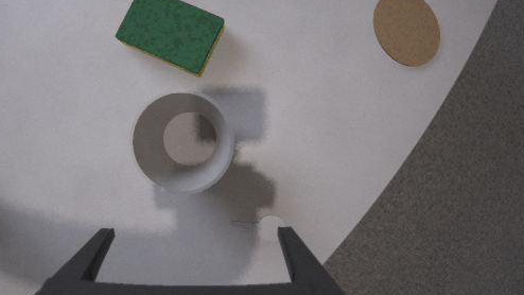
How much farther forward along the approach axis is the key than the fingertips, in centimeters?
18.7 centimetres
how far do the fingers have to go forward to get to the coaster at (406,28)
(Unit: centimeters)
23.5 centimetres
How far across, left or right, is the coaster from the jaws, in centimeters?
Right: 22.4 centimetres
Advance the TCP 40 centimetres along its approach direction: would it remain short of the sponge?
No
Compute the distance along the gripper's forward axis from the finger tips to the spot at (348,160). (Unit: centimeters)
20.4 centimetres
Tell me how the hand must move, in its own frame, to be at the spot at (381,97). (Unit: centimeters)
Right: 18.8 centimetres, then up: 2.5 centimetres, then forward: 22.0 centimetres
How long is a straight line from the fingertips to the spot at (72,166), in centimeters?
26.2 centimetres
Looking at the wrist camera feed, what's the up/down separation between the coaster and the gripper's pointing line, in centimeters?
Up: 10.4 centimetres
